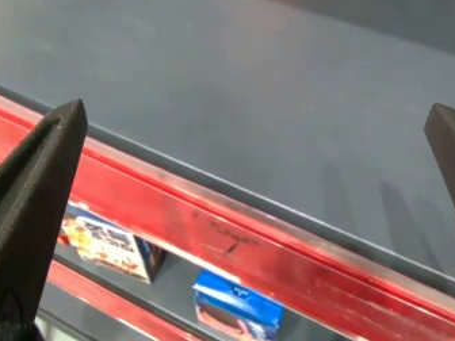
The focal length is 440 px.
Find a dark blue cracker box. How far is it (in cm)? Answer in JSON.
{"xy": [234, 310], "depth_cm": 41.5}
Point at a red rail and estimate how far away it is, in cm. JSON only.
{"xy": [390, 313], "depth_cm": 17.3}
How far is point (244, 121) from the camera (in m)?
0.210
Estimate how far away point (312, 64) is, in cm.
23.1
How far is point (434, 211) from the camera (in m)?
0.185
